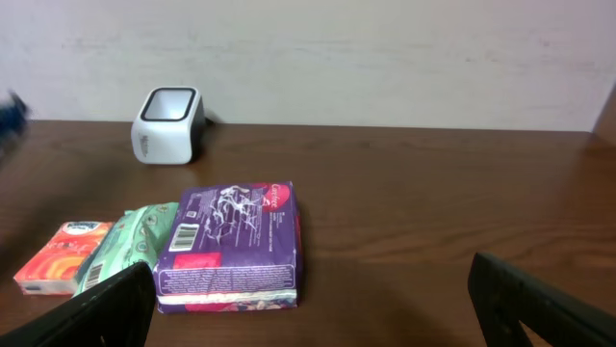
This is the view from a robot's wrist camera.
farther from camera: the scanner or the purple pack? It would be the scanner.
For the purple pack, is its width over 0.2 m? No
